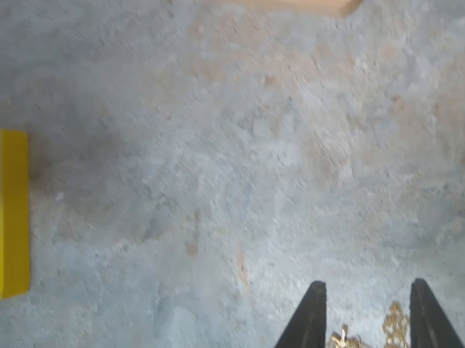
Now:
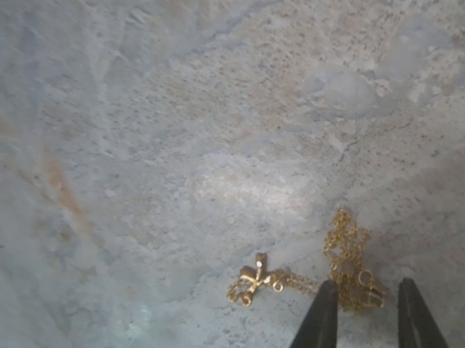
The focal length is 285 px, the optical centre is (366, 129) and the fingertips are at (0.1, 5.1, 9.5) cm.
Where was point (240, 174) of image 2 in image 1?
[340, 272]
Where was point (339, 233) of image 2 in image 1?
[392, 317]
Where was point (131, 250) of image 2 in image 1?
[269, 312]
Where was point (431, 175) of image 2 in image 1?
[447, 286]
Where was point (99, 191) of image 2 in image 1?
[261, 272]
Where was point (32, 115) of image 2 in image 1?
[238, 225]
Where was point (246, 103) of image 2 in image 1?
[349, 232]
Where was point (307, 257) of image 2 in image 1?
[372, 331]
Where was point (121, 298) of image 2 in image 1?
[255, 344]
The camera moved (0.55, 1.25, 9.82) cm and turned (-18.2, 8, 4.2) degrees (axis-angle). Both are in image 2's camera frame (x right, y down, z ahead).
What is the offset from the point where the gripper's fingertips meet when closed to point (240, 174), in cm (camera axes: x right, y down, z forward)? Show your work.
Same point in image 1: (340, 272)
Lens distortion: small
With the camera's turn undone = (340, 272) rotated by (18.2, -8, -4.2) degrees = (310, 176)
Parallax in x = 310 - 240 = 70 px
Pixels from centre = 310 - 366 = -56 px
Depth = (focal length * move right - pixels from centre * move ahead) / parallax = (285 * 0.55 - (-56) * 9.82) / 70 = (156.75 - (-549.92)) / 70 = 706.67 / 70 = 10.1 cm
Right of the camera = (x - centre x) * depth / focal length = (240 - 366) * 10.1 / 285 = -4.5 cm
Down from the camera = (y - centre y) * depth / focal length = (174 - 129) * 10.1 / 285 = 1.6 cm
From the fingertips = (right, down, depth) - fingertips = (-4.5, 1.6, 10.1) - (0.1, 5.1, 9.5) = (-4.6, -3.5, 0.6) cm
Between the fingers? no
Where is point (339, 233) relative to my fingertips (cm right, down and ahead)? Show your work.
Same point in image 1: (392, 317)
Lens distortion: small, but non-square pixels can throw off triangulation
Estimated depth: about 10.1 cm
Right of the camera: about -1.0 cm
Down from the camera: about 3.4 cm
From the fingertips = (right, down, depth) - fingertips = (-1.0, 3.4, 10.1) - (0.1, 5.1, 9.5) = (-1.1, -1.7, 0.6) cm
Between the fingers? maybe
